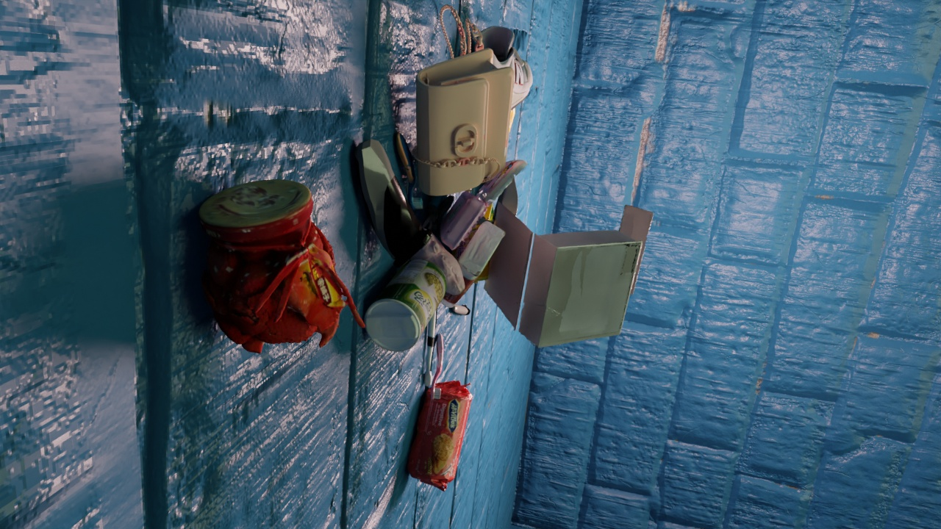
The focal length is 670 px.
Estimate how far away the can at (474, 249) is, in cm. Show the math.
Edges: (502, 230), (464, 278)
Actual size ≈ 10.4 cm
Size in pixels = √((502 − 464)² + (278 − 230)²) = 61 px
Depth = focal length × actual size ÷ size in pixels = 670 × 10.4 ÷ 61 = 114.2 cm
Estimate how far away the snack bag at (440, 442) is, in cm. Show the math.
Edges: (454, 380), (428, 484)
Actual size ≈ 17.5 cm
Size in pixels = √((454 − 428)² + (484 − 380)²) = 107 px
Depth = focal length × actual size ÷ size in pixels = 670 × 17.5 ÷ 107 = 109.6 cm
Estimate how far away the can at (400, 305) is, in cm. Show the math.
Edges: (436, 264), (377, 345)
Actual size ≈ 11.9 cm
Size in pixels = √((436 − 377)² + (345 − 264)²) = 100 px
Depth = focal length × actual size ÷ size in pixels = 670 × 11.9 ÷ 100 = 79.7 cm
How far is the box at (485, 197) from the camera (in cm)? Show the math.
Edges: (521, 159), (446, 248)
Actual size ≈ 16.2 cm
Size in pixels = √((521 − 446)² + (248 − 159)²) = 116 px
Depth = focal length × actual size ÷ size in pixels = 670 × 16.2 ÷ 116 = 93.6 cm
